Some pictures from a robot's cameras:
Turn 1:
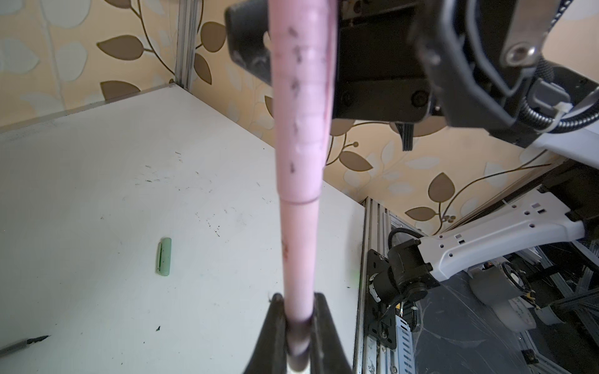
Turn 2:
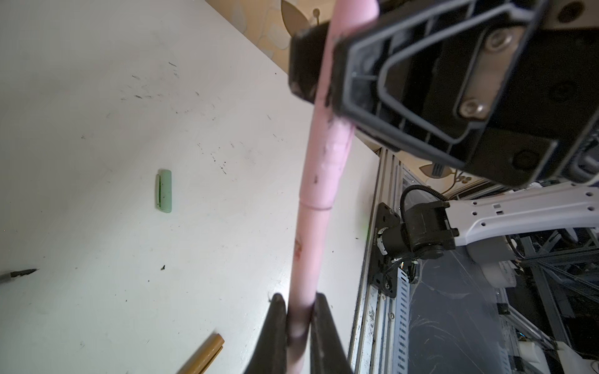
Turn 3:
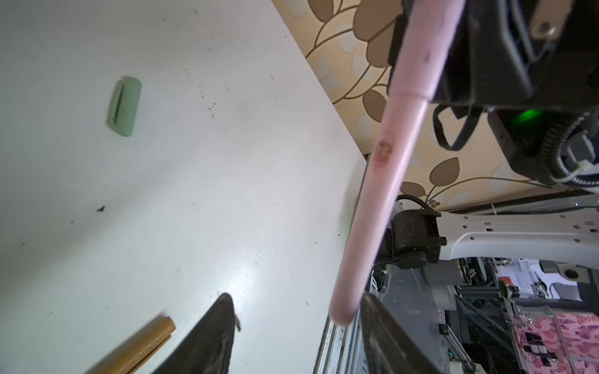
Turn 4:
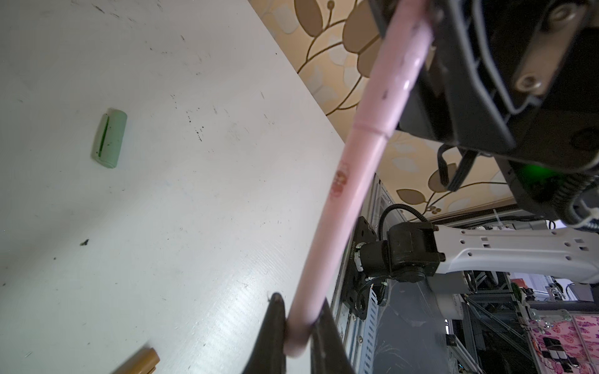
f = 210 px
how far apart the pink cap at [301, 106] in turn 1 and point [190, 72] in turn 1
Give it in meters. 0.796 meters
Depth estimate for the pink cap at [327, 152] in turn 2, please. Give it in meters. 0.066 meters
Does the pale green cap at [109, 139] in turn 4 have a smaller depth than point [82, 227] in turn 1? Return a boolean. true
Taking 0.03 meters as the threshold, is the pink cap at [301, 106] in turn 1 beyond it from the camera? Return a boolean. true
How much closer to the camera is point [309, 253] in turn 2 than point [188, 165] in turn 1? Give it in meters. 0.397 meters
